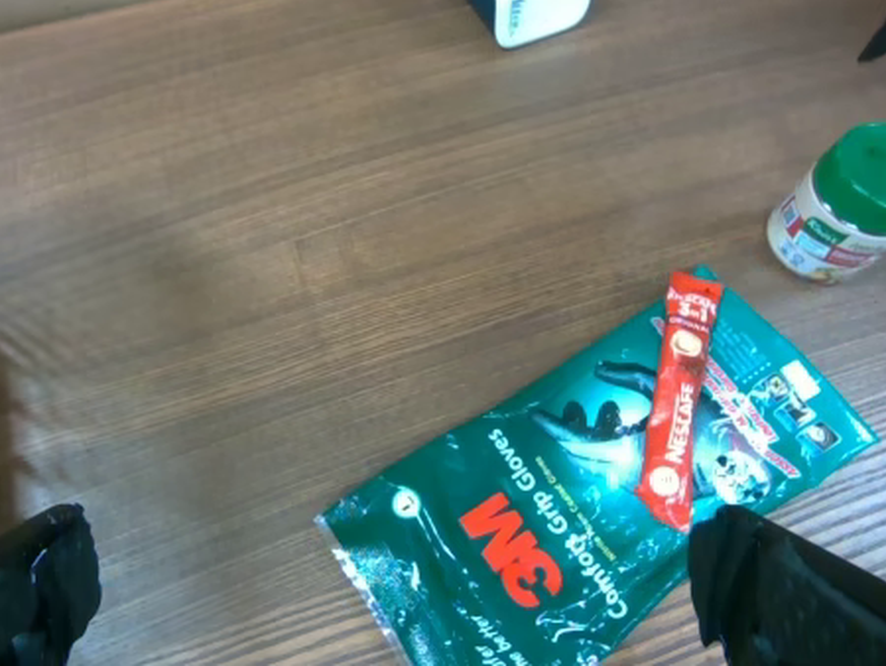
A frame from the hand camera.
If the wrist camera were aimed at the green pouch, which way should it pan to aim at the green lid, right or left?
Answer: Right.
Discarding the one that sits lower in the picture, which of the green lid or the green pouch is kept?
Answer: The green lid.
After a 180-degree roll of the camera about its lens axis, is the green pouch pictured to the right or left of the green lid?
Answer: Right.
